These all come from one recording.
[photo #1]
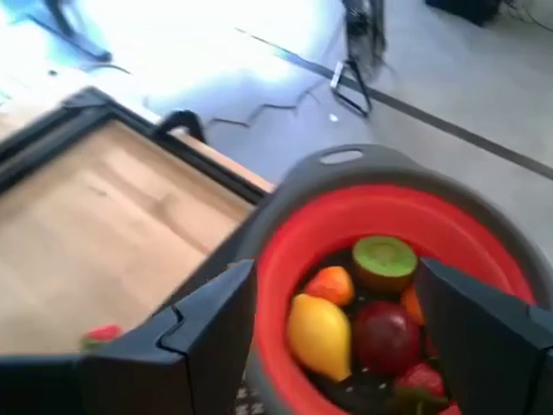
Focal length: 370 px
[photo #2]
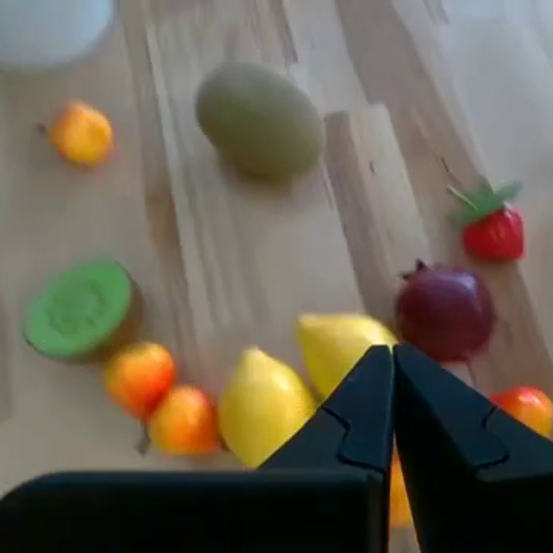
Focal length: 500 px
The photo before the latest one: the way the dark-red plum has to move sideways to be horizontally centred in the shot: left.
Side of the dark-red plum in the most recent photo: right.
